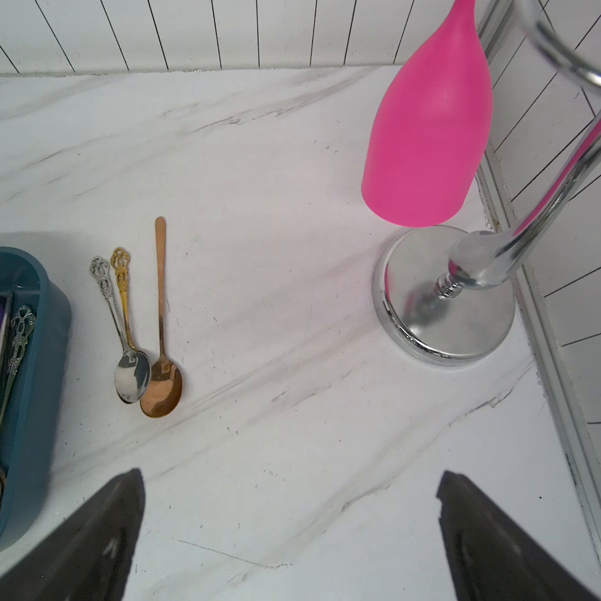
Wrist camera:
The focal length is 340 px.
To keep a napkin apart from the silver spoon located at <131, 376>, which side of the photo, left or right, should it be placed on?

right

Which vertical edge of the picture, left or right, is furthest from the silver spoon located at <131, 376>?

right

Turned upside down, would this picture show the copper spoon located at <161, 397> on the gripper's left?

no

